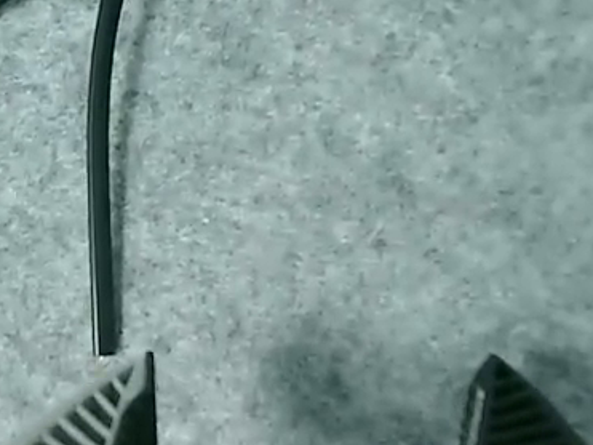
Prompt: Tell me the distance between the spot at [34, 146] and the spot at [531, 34]. (in metres)
Response: ~0.111 m.

Prompt: Camera-to-spot at [531, 34] range (metres)?
Response: ~0.143 m.

Prompt: Distance of the spot at [139, 24] relative to the spot at [246, 181] (metres)?
Response: ~0.047 m.

Prompt: Estimate the camera's range to the spot at [93, 175]. (in metres)
Response: ~0.155 m.

Prompt: How far is the spot at [139, 24] from where the picture was taken (metres)?
Response: ~0.166 m.

Prompt: Assess if the spot at [34, 146] is at a larger distance from the camera than the spot at [489, 66].
Response: Yes.

Prompt: I want to know how far the spot at [531, 125] is from the camera. (in metres)
Response: ~0.140 m.

Prompt: the depth at the spot at [246, 181] (metres)?
Response: ~0.153 m.

